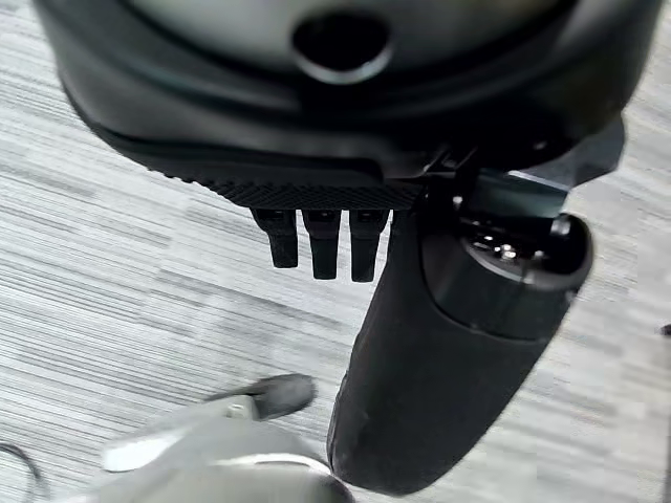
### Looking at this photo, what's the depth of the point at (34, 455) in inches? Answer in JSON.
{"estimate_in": 19.5}

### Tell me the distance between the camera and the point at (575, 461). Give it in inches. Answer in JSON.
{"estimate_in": 25.3}

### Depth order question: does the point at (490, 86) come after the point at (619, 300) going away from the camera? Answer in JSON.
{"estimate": false}

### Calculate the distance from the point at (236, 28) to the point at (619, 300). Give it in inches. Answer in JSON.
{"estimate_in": 35.6}

